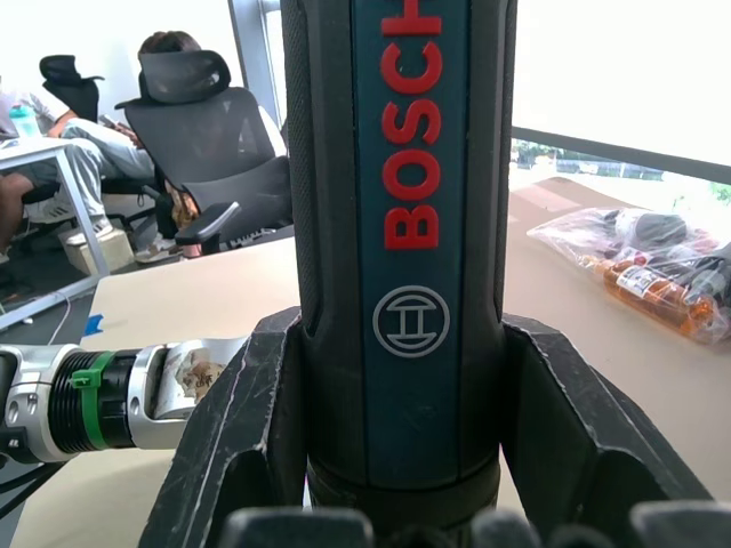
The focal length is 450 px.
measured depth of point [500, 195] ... 3 inches
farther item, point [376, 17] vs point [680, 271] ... point [680, 271]
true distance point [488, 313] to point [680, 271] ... 18 inches
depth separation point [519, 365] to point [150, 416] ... 7 inches
